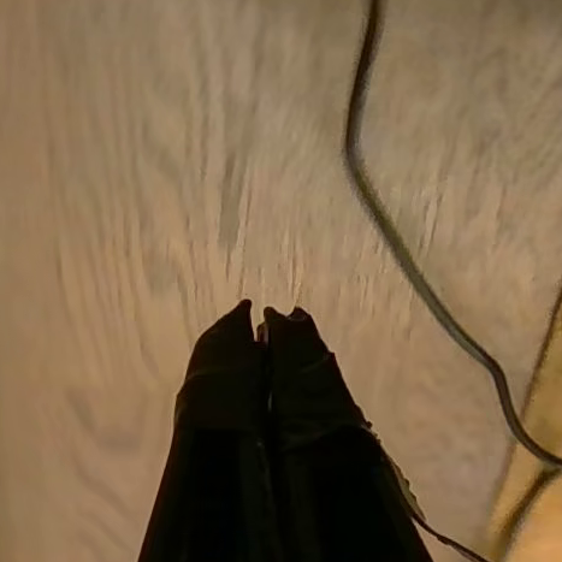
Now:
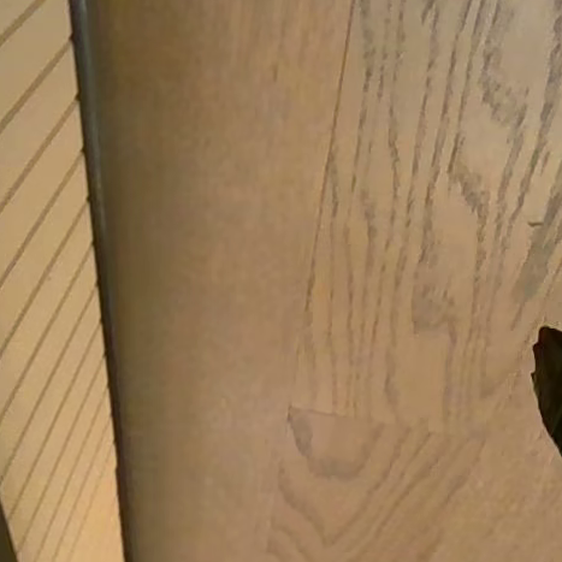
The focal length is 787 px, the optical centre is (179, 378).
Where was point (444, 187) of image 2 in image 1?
[144, 160]
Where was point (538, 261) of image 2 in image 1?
[230, 215]
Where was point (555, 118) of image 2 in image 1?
[210, 94]
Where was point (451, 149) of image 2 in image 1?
[142, 128]
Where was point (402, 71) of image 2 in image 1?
[89, 68]
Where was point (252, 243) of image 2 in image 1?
[2, 232]
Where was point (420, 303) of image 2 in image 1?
[151, 267]
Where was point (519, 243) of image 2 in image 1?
[212, 201]
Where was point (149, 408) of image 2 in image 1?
out of view
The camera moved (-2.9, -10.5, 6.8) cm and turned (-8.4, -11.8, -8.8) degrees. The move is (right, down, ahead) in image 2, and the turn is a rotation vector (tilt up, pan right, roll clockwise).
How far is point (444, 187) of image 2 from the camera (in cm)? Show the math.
Match in image 1: (144, 160)
Lens distortion: small
With the camera's turn undone = (144, 160) rotated by (8.4, 11.8, 8.8) degrees = (355, 34)
Shift in y = 34 - 187 = -153 px
Pixels from centre = 34 - 378 = -344 px
Depth = (focal length * move down - pixels from centre * move ahead) / shift = (787 * (-10.5) - (-344) * 6.8) / (-153) = (-8263.5 - (-2339.2)) / (-153) = -5924.3 / (-153) = 38.7 cm
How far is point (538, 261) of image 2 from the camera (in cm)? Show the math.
Match in image 1: (230, 215)
Lens distortion: small
With the camera's turn undone = (230, 215) rotated by (8.4, 11.8, 8.8) degrees = (439, 105)
Shift in y = 105 - 261 = -156 px
Pixels from centre = 105 - 378 = -273 px
Depth = (focal length * move down - pixels from centre * move ahead) / shift = (787 * (-10.5) - (-273) * 6.8) / (-156) = (-8263.5 - (-1856.4)) / (-156) = -6407.1 / (-156) = 41.1 cm
